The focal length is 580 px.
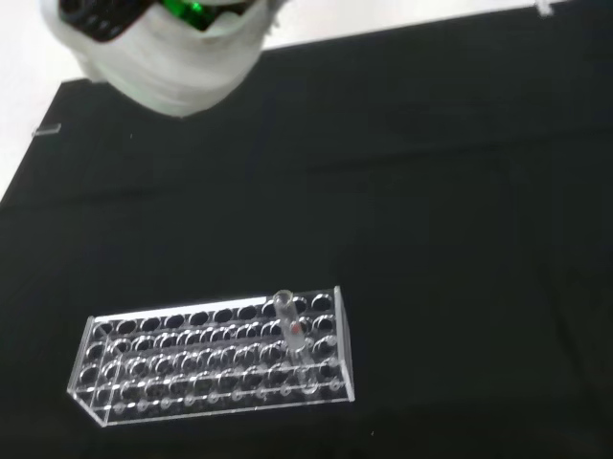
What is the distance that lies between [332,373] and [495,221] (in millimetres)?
269

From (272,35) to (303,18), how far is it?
6.1 cm

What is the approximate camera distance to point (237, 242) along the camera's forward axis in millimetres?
704

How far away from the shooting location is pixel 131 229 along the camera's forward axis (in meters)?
0.752

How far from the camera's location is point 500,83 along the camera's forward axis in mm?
829

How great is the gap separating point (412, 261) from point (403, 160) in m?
0.170

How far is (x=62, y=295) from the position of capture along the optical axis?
693 millimetres

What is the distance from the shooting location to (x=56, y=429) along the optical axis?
1.884ft

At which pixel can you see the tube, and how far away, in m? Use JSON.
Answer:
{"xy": [289, 335], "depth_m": 0.490}

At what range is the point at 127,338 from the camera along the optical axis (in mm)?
557

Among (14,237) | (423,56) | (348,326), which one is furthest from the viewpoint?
(423,56)

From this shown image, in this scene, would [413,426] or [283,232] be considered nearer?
[413,426]

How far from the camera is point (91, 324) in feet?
1.855

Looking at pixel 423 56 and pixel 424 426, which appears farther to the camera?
pixel 423 56

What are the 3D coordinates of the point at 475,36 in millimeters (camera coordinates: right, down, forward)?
(259, -303, 921)

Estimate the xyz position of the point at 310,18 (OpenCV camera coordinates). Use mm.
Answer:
(2, -362, 1004)

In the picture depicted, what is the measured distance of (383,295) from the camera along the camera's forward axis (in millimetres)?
616

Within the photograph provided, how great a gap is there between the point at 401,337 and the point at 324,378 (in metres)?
0.096
